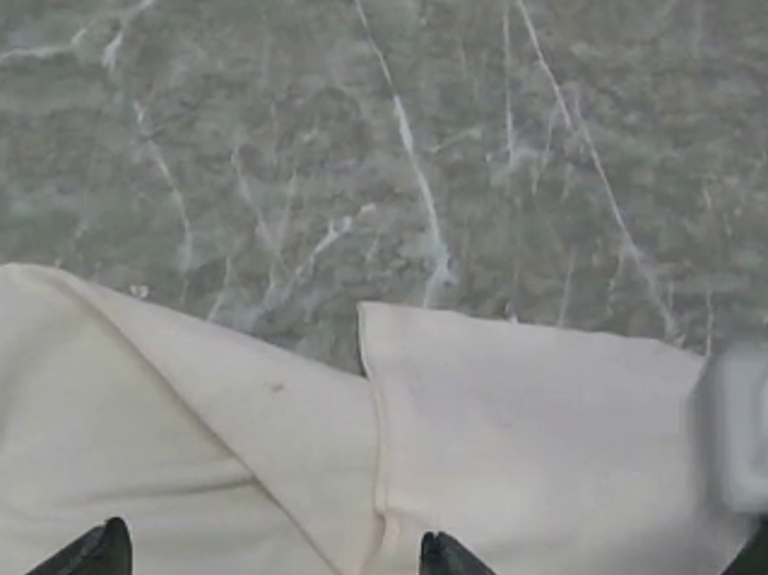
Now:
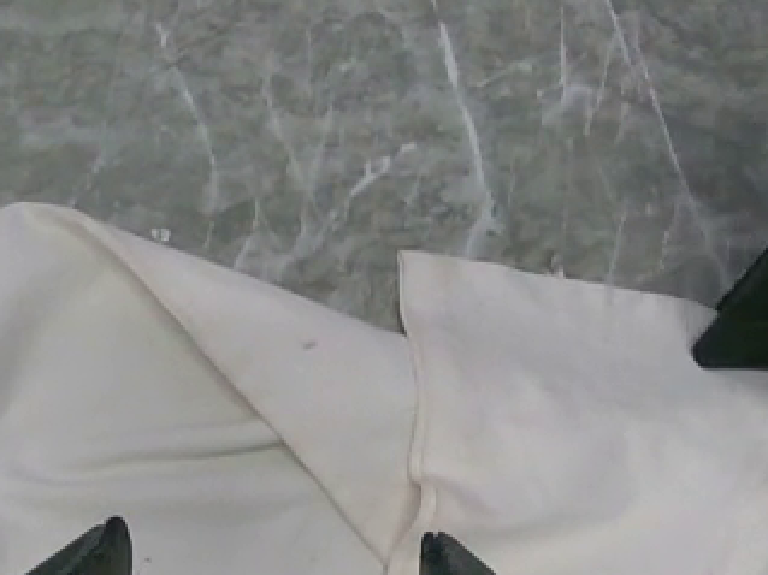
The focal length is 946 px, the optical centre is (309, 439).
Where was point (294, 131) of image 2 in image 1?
[262, 195]
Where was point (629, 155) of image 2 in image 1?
[574, 210]
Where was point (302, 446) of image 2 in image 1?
[273, 482]
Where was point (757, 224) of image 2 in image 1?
[697, 271]
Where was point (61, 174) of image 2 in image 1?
[47, 238]
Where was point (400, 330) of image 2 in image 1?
[362, 374]
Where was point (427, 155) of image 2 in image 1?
[386, 214]
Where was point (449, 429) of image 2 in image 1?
[412, 464]
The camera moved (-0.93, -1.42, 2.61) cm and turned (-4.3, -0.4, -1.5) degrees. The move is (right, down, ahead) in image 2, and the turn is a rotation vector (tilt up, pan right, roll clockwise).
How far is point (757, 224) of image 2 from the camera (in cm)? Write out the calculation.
Match in image 1: (697, 271)
Lens distortion: small
Corrected for the turn = (697, 271) rotated by (4.3, 0.4, 1.5) degrees = (716, 207)
Parallax in x = 716 - 757 = -41 px
Pixels from centre = 716 - 309 = 407 px
Depth = (focal length × move right - pixels from centre × move ahead) / parallax = (946 × (-0.93) - 407 × 2.61) / (-41) = (-879.78 - 1062.27) / (-41) = -1942.05 / (-41) = 47.4 cm
